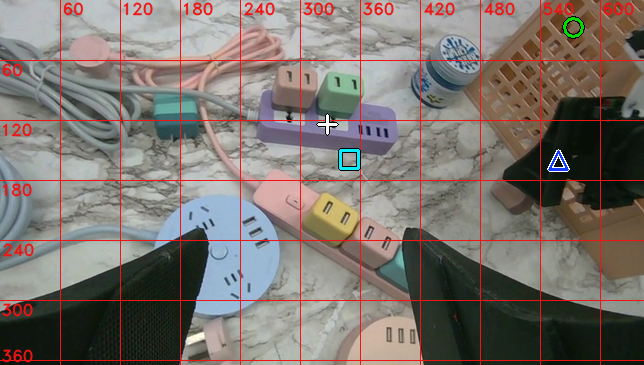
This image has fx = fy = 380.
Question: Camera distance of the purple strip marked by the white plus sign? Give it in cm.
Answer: 41.3 cm

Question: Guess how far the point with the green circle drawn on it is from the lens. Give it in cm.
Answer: 39.5 cm

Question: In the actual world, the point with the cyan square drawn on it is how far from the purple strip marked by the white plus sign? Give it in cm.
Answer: 5.2 cm

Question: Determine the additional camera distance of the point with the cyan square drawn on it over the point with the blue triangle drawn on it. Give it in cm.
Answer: 10.9 cm

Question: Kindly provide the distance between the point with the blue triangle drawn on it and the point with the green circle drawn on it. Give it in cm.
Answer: 16.8 cm

